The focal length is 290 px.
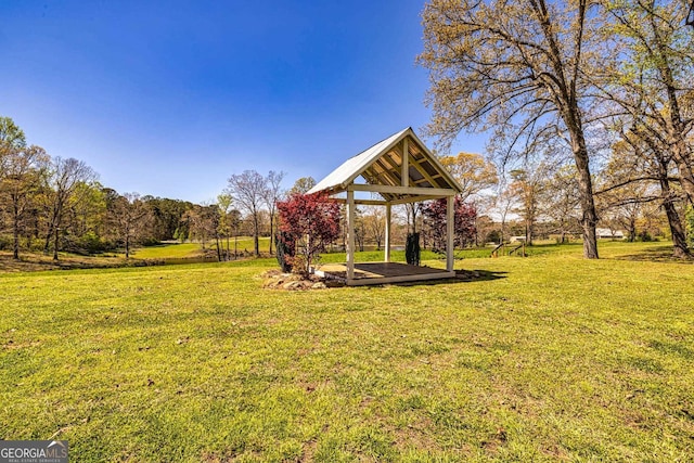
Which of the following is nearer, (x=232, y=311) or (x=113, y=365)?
(x=113, y=365)

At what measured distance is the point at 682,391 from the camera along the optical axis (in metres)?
3.06

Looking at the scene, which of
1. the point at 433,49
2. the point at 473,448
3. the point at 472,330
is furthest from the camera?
the point at 433,49

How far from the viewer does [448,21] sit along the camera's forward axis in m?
13.2

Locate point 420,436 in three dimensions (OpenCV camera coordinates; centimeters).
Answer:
(61, 171, 242)

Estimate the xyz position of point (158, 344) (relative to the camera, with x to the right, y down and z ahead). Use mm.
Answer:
(-2837, 1700, 4375)

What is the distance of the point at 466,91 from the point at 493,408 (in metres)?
14.9

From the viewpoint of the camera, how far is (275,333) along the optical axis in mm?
4863

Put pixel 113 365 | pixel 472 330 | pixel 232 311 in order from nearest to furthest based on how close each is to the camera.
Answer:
pixel 113 365 → pixel 472 330 → pixel 232 311

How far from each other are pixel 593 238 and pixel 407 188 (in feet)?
37.0

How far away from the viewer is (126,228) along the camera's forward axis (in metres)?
34.9

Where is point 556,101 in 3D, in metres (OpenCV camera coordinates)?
(9.91, -6.15, 13.71)

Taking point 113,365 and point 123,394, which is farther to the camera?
point 113,365

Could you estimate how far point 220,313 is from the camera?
600 cm

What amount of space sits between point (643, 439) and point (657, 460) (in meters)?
0.25

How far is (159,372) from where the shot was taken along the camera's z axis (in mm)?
3488

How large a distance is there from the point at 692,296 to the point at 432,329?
6838mm

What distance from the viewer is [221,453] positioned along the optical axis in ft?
7.23

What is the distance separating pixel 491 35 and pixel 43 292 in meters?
19.3

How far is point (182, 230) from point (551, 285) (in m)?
60.8

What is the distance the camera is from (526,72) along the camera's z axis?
1406 cm

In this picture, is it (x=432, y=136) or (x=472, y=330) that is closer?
(x=472, y=330)

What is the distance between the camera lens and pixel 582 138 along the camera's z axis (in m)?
13.8
